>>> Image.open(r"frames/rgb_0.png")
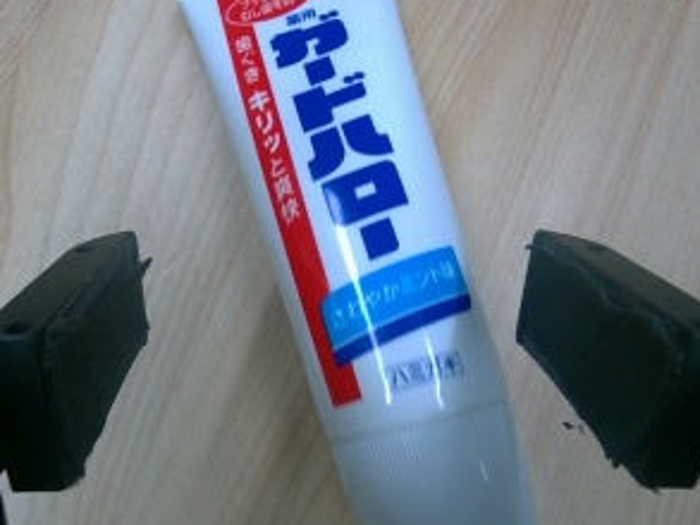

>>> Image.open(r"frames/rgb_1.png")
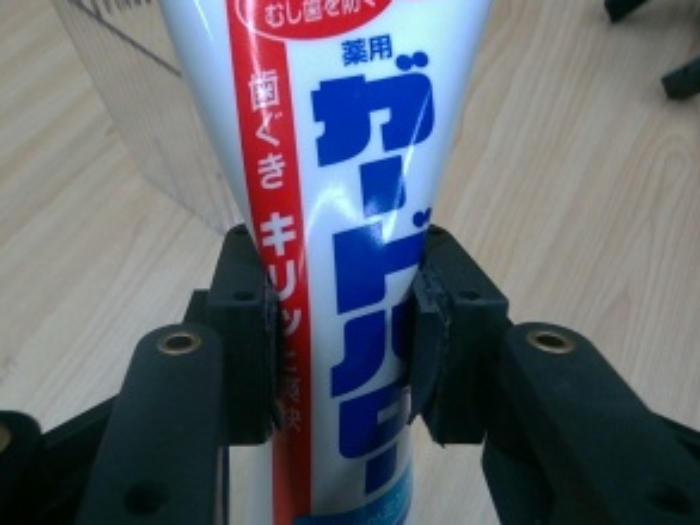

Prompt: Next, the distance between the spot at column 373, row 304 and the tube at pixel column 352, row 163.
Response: Approximately 2.4 cm

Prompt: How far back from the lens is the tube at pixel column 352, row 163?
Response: Approximately 8.2 cm

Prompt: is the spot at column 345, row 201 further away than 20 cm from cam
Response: No

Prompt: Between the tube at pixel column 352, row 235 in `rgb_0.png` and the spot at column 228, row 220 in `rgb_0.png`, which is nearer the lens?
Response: The tube at pixel column 352, row 235 in `rgb_0.png`

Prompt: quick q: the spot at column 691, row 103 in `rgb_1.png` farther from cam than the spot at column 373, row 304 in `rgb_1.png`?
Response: Yes

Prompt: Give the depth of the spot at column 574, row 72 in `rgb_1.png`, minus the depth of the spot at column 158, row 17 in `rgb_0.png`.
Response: 19.9 cm

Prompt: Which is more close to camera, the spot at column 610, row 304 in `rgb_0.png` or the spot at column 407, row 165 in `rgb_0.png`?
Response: The spot at column 610, row 304 in `rgb_0.png`

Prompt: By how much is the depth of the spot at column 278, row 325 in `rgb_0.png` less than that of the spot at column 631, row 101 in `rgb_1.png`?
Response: 20.0 cm

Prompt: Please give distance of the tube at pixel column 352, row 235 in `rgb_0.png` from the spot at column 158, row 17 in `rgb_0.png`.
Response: Approximately 9.9 cm

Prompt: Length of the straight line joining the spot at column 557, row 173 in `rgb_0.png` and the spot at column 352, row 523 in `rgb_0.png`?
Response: Approximately 10.8 cm

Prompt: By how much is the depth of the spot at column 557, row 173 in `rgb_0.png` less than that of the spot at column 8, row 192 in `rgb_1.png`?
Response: 13.1 cm

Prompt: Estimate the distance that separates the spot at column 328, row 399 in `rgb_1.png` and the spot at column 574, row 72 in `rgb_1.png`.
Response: Approximately 33.2 cm

